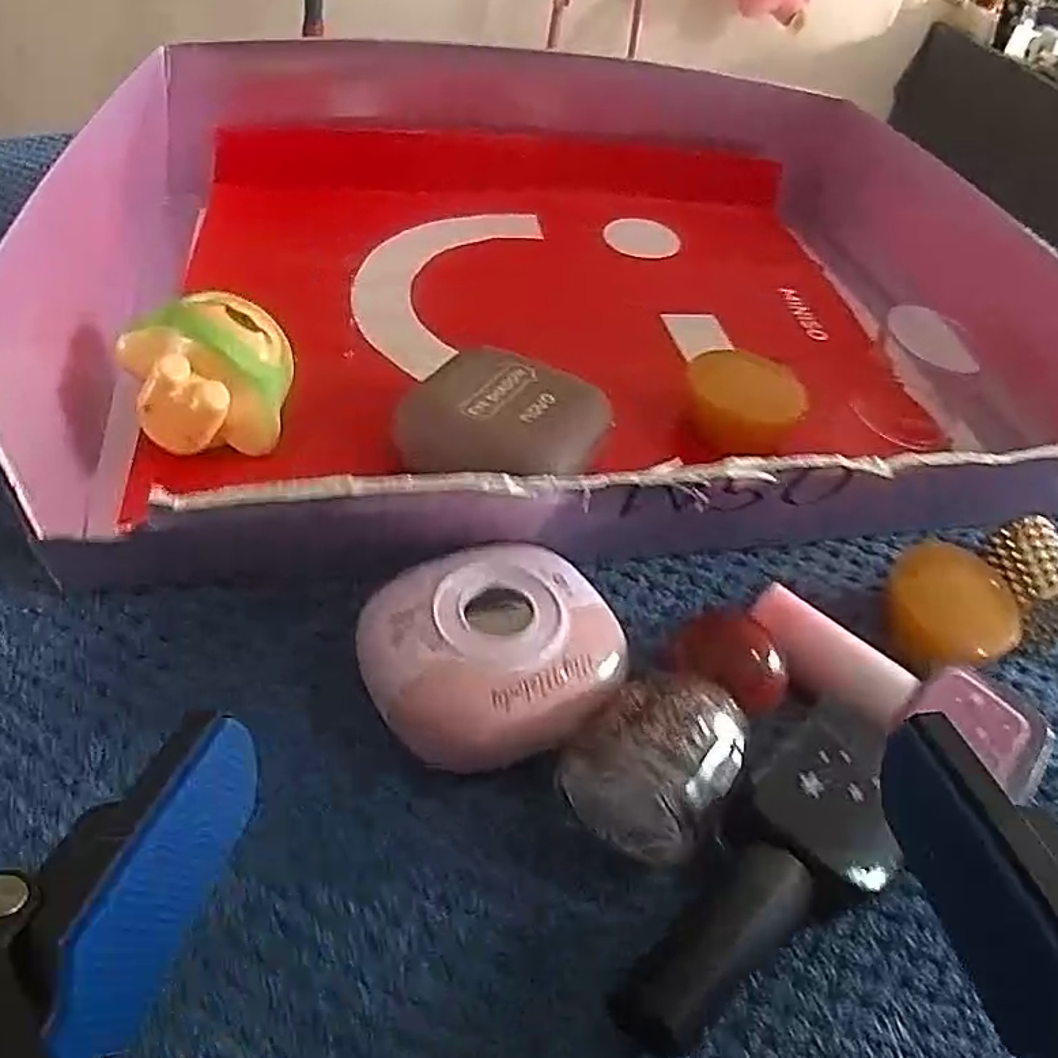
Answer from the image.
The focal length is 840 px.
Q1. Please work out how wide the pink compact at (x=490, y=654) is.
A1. 50 millimeters

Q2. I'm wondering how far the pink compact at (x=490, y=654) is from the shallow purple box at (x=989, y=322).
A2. 245 millimeters

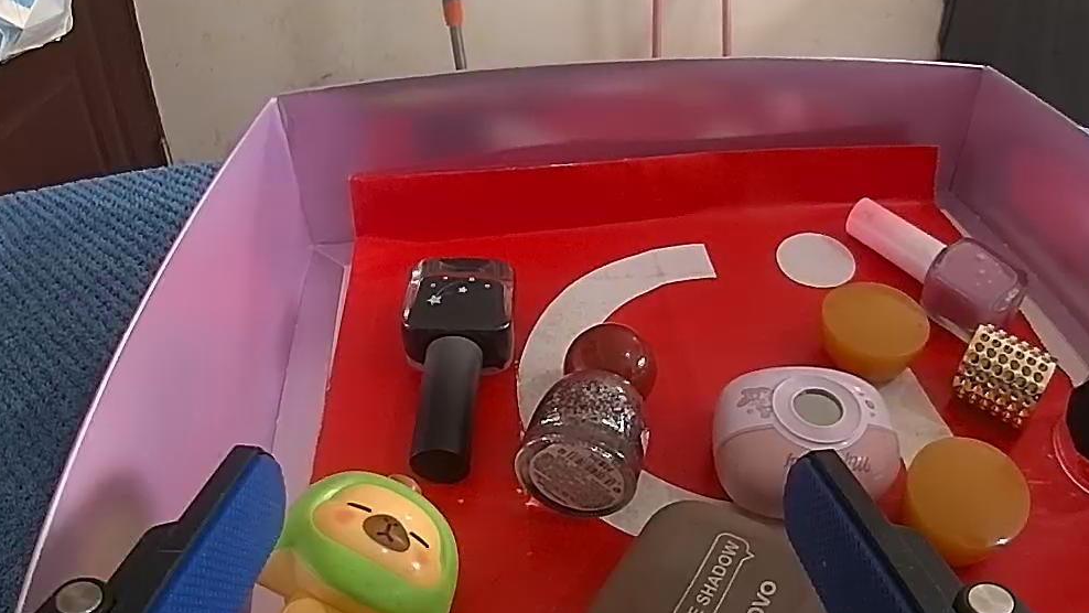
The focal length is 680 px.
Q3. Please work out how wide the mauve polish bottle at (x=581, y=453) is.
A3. 28 millimeters

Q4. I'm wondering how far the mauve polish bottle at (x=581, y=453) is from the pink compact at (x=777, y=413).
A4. 51 millimeters

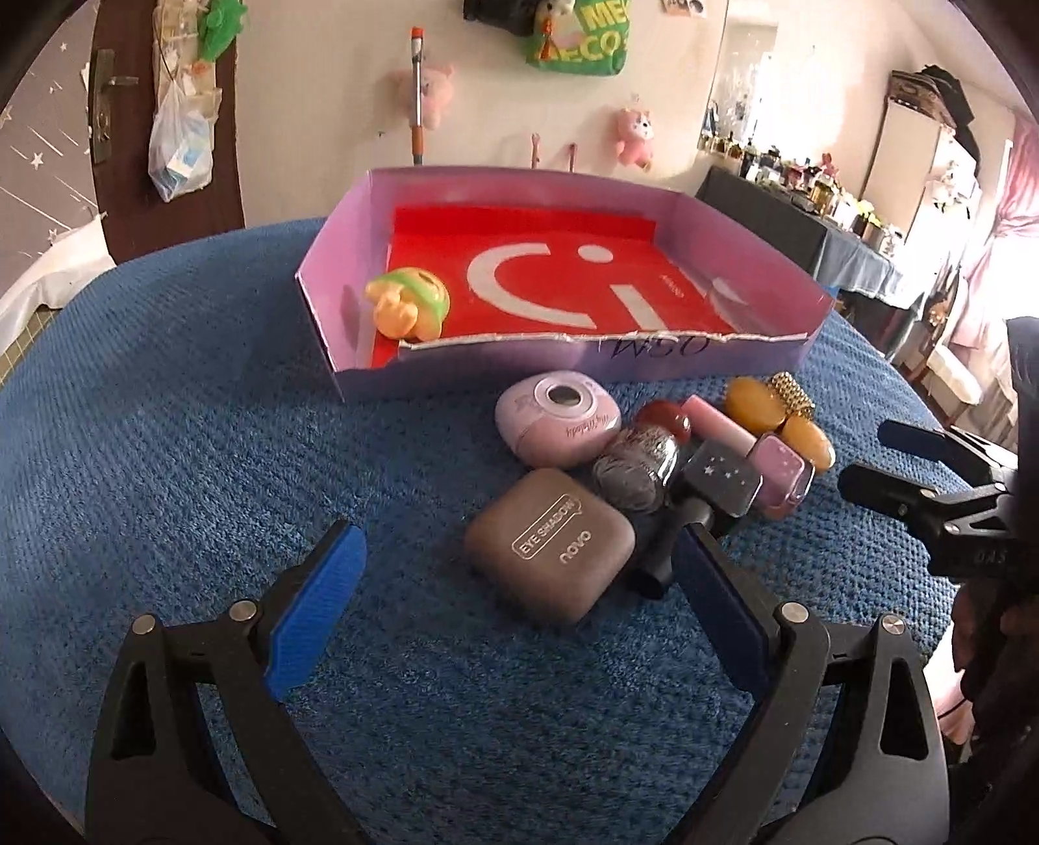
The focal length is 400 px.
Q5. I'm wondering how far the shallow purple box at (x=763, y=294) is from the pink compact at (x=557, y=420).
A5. 244 millimeters

